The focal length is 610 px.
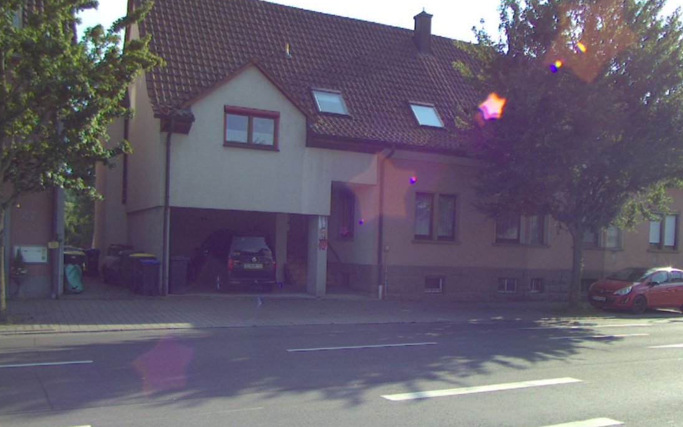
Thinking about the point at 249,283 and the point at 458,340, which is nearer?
the point at 458,340

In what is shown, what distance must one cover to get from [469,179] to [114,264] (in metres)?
11.4

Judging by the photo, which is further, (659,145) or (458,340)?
(659,145)

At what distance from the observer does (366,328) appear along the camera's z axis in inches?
498

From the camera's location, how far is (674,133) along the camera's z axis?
17.7 meters

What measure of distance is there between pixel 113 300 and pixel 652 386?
12069mm

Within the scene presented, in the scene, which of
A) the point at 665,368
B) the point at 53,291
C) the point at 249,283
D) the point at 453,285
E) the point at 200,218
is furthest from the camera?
the point at 200,218

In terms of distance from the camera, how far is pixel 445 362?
881 centimetres

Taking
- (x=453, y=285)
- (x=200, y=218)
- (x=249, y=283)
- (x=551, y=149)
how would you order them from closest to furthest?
(x=551, y=149), (x=249, y=283), (x=453, y=285), (x=200, y=218)

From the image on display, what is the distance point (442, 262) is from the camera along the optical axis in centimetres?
2102

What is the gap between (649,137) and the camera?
17532mm

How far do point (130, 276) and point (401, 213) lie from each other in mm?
8777

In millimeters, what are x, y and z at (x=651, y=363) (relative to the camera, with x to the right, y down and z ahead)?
(4636, 2169, 9336)

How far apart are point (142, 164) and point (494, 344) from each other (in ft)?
39.5

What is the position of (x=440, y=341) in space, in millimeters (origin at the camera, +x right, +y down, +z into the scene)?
(1795, 2226, 11082)

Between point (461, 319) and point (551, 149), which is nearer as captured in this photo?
point (461, 319)

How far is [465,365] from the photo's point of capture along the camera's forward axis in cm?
854

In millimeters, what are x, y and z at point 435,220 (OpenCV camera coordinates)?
(3218, 257, 21358)

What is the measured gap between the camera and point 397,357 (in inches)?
356

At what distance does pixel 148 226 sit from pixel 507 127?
1056 cm

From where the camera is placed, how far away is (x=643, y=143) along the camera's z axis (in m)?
17.4

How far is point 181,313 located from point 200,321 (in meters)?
1.16

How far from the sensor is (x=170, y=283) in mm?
16904
